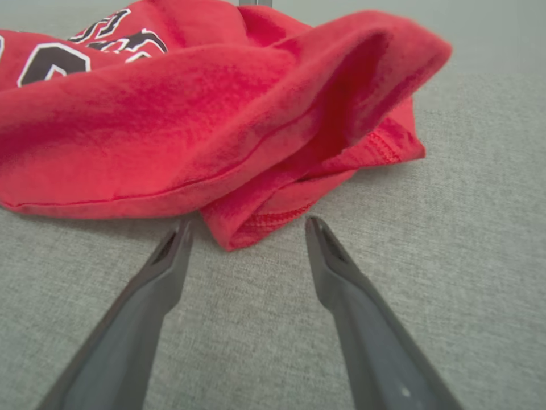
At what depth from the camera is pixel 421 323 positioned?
0.360 ft

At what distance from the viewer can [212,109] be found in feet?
0.350

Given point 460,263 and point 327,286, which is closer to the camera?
point 327,286

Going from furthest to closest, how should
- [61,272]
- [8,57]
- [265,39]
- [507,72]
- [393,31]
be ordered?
[507,72] > [265,39] > [8,57] > [61,272] > [393,31]

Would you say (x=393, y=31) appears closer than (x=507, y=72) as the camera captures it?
Yes

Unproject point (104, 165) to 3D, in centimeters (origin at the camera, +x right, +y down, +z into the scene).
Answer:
(-7.1, -1.6, 11.0)

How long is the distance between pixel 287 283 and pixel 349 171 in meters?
0.056

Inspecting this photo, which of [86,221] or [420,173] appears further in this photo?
[420,173]

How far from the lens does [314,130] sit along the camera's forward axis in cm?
10.0

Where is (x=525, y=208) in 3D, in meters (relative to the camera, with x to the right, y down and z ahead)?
(0.122, 0.002, 0.147)

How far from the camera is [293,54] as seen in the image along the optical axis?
106 mm

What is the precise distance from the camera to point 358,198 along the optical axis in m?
0.142

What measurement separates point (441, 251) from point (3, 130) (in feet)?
0.637

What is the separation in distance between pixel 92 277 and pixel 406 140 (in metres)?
0.153

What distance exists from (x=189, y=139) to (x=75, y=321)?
0.085 meters

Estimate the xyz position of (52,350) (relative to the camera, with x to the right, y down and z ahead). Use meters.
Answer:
(-0.083, 0.055, 0.094)

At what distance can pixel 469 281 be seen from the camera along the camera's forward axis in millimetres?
121

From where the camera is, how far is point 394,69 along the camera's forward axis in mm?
80

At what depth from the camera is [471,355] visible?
0.343 feet

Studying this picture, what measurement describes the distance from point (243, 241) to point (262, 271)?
1.5 centimetres

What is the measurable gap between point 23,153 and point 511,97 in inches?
12.07

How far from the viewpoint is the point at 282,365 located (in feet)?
0.322

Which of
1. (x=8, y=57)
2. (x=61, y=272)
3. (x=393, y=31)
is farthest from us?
(x=8, y=57)
